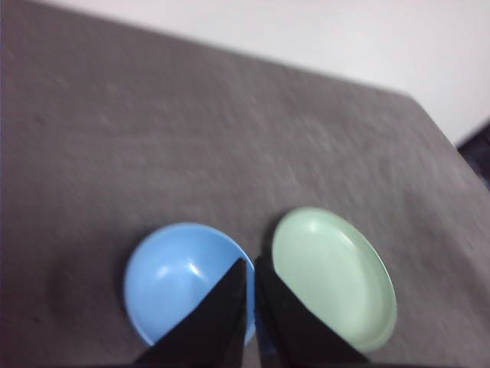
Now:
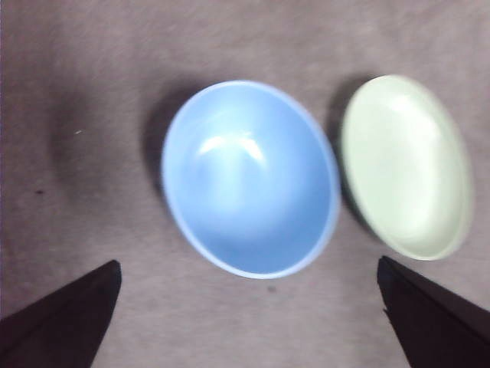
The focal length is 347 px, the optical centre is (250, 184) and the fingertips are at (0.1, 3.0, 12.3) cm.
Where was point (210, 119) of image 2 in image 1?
[164, 255]
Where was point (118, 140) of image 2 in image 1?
[96, 279]
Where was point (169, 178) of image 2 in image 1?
[130, 300]
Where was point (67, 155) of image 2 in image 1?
[59, 292]
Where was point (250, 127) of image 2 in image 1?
[196, 256]
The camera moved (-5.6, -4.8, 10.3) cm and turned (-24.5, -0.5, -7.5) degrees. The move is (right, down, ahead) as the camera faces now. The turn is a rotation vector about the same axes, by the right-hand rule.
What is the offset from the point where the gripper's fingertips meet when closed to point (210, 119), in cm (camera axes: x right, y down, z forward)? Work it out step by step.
Same point in image 1: (164, 255)
Lens distortion: small
With the camera's turn undone = (164, 255) rotated by (24.5, 0.5, 7.5) degrees = (168, 93)
Disparity in x = 168 − 210 = -42 px
Pixels from centre = 168 − 250 = -82 px
Depth = (focal length × move right − pixels from centre × move ahead) ÷ disparity = (347 × (-5.6) − (-82) × 10.3) ÷ (-42) = (-1943.2 − (-844.6)) ÷ (-42) = -1098.6 ÷ (-42) = 26.2 cm
Right of the camera = (x − centre x) × depth ÷ focal length = (210 − 250) × 26.2 ÷ 347 = -3.0 cm
Down from the camera = (y − centre y) × depth ÷ focal length = (119 − 184) × 26.2 ÷ 347 = -4.9 cm
From the fingertips = (right, down, depth) − fingertips = (-3.0, -4.9, 26.2) − (0.1, 3.0, 12.3) = (-3.1, -7.9, 13.9) cm
Would the fingertips close on that exact spot? no
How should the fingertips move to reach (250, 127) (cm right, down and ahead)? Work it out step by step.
Same point in image 1: (196, 256)
Lens distortion: small
With the camera's turn undone = (196, 256) rotated by (24.5, 0.5, 7.5) degrees = (200, 98)
Disparity in x = 200 − 250 = -50 px
Pixels from centre = 200 − 250 = -50 px
Depth = (focal length × move right − pixels from centre × move ahead) ÷ disparity = (347 × (-5.6) − (-50) × 10.3) ÷ (-50) = (-1943.2 − (-515)) ÷ (-50) = -1428.2 ÷ (-50) = 28.6 cm
Right of the camera = (x − centre x) × depth ÷ focal length = (250 − 250) × 28.6 ÷ 347 = 0.0 cm
Down from the camera = (y − centre y) × depth ÷ focal length = (127 − 184) × 28.6 ÷ 347 = -4.7 cm
From the fingertips = (right, down, depth) − fingertips = (0.0, -4.7, 28.6) − (0.1, 3.0, 12.3) = (-0.1, -7.7, 16.3) cm
Would the fingertips close on that exact spot? no
